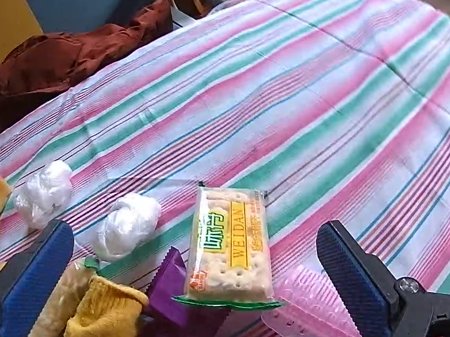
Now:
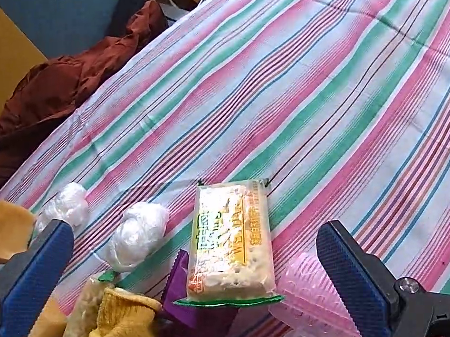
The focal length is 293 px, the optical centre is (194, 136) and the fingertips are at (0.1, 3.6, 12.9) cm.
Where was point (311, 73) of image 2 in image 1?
[318, 101]
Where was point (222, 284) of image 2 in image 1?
[224, 284]
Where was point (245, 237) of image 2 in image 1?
[247, 242]
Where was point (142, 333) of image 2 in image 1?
[129, 327]
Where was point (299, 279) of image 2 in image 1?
[297, 288]
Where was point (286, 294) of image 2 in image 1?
[283, 301]
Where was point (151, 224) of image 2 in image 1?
[144, 216]
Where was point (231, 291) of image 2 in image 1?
[232, 293]
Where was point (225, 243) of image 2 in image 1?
[227, 245]
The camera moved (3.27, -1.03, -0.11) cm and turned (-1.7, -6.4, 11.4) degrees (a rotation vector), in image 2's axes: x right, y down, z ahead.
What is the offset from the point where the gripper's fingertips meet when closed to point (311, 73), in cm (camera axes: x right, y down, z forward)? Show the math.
In image 1: (318, 101)
Lens distortion: large, but it mostly cancels out here
With the camera's turn undone = (318, 101) rotated by (1.7, 6.4, -11.4) degrees = (348, 61)
Parallax in x = 348 − 311 = 37 px
Pixels from centre = 348 − 194 = 154 px
Depth = (focal length × move right − pixels from centre × move ahead) ÷ parallax = (293 × 3.27 − 154 × (-0.11)) ÷ 37 = (958.11 − (-16.94)) ÷ 37 = 975.05 ÷ 37 = 26.4 cm
Right of the camera ≈ 11.3 cm
Down from the camera ≈ -6.1 cm
From the fingertips = (right, down, depth) − fingertips = (11.3, -6.1, 26.4) − (0.1, 3.6, 12.9) = (11.2, -9.7, 13.5) cm
Would the fingertips close on that exact spot? no
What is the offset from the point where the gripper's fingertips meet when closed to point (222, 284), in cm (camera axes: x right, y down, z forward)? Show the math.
In image 1: (224, 284)
Lens distortion: large, but it mostly cancels out here
With the camera's turn undone = (224, 284) rotated by (1.7, 6.4, -11.4) degrees = (285, 264)
Parallax in x = 285 − 222 = 63 px
Pixels from centre = 285 − 194 = 91 px
Depth = (focal length × move right − pixels from centre × move ahead) ÷ parallax = (293 × 3.27 − 91 × (-0.11)) ÷ 63 = (958.11 − (-10.01)) ÷ 63 = 968.12 ÷ 63 = 15.4 cm
Right of the camera ≈ 1.6 cm
Down from the camera ≈ 8.6 cm
From the fingertips = (right, down, depth) − fingertips = (1.6, 8.6, 15.4) − (0.1, 3.6, 12.9) = (1.5, 5.0, 2.5) cm
Would the fingertips close on that exact spot? no
